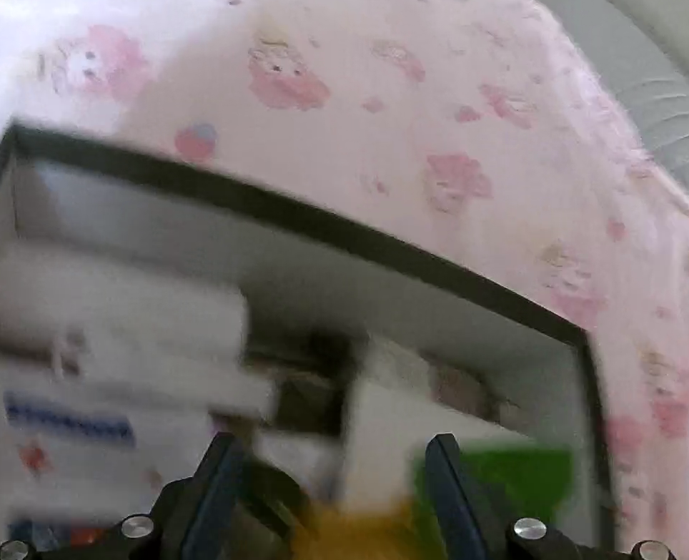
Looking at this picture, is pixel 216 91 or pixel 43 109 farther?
pixel 216 91

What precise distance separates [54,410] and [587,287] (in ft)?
1.186

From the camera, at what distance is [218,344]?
0.500 feet

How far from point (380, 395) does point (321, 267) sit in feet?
0.234

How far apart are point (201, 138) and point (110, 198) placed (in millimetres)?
155

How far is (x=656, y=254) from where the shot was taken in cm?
41.0

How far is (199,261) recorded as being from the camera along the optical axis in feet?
0.482

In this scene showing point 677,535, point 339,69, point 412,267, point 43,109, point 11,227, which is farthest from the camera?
point 339,69

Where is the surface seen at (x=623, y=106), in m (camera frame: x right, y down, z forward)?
(0.514, -0.338, 0.650)

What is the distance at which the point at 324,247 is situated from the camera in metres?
0.153

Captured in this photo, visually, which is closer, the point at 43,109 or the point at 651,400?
the point at 43,109

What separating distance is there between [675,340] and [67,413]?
481 millimetres

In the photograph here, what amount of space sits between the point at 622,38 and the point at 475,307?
3.080 feet

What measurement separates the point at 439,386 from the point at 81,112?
259 millimetres

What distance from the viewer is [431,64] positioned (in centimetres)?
47.8

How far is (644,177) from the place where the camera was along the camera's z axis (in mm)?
506

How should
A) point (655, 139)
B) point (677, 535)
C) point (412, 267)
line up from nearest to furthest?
point (412, 267) → point (677, 535) → point (655, 139)

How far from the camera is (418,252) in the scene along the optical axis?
16.5cm

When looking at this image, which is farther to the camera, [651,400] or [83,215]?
[651,400]

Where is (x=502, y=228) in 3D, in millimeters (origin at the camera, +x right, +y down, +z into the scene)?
(131, -45, 347)

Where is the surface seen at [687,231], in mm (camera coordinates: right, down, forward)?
(427, -76, 424)

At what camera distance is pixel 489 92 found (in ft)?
1.488

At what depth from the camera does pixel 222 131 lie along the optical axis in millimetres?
269
